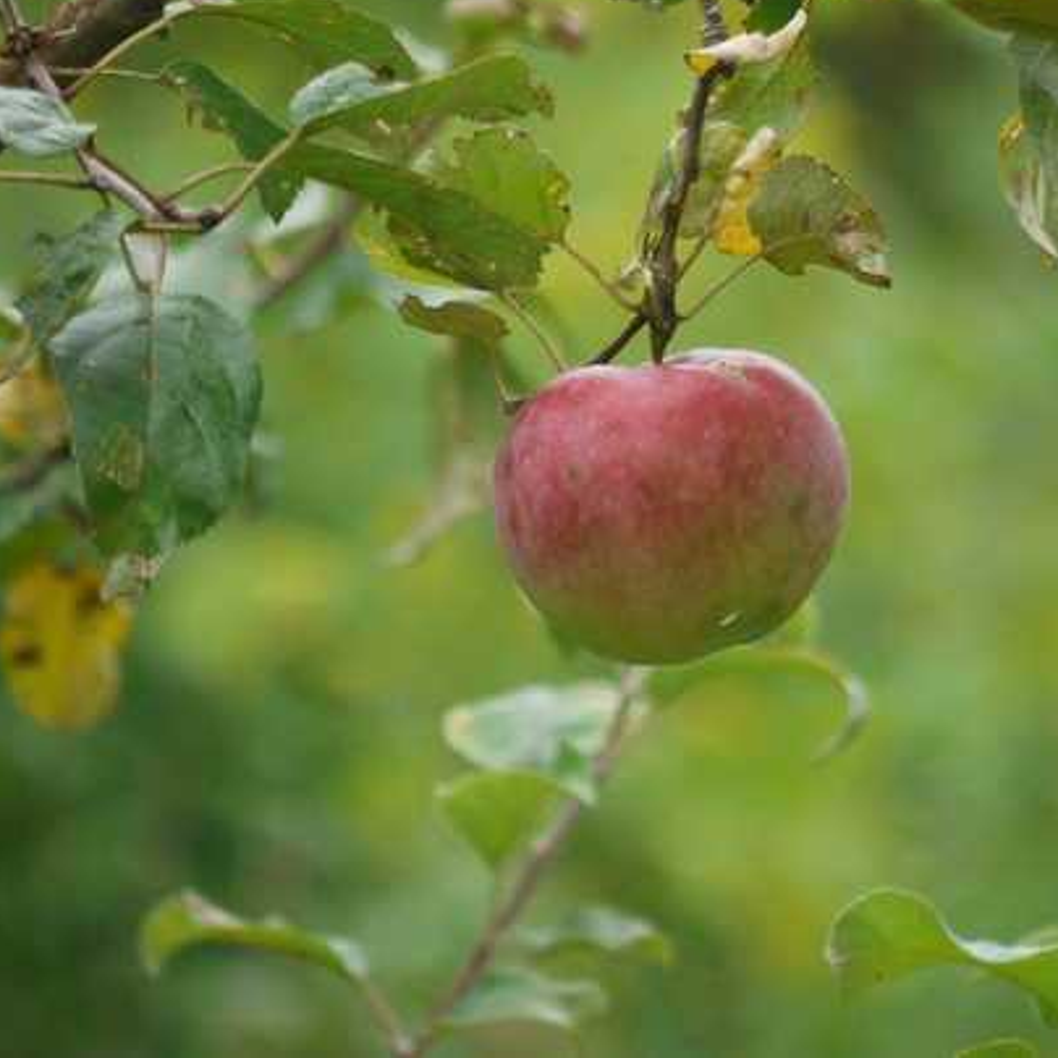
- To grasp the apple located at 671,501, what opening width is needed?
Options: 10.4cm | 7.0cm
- 7.0cm
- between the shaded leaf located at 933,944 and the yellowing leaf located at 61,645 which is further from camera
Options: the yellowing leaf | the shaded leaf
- the yellowing leaf
